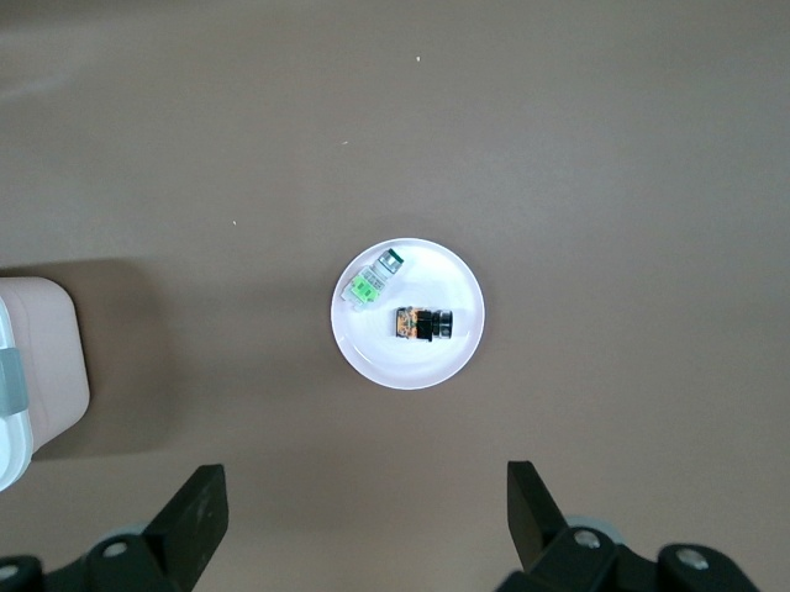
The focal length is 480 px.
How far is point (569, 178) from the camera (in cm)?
56.9
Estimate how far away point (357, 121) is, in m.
0.57
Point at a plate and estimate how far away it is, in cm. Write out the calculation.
Pixel: (435, 280)
Edges: (331, 313), (484, 313)
Span in pixels = 484 - 331 = 153 px
Actual span: about 18.7 cm
Distance = focal length * actual span / span in pixels = 480 * 18.7 / 153 = 58.7 cm
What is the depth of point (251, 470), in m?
0.63
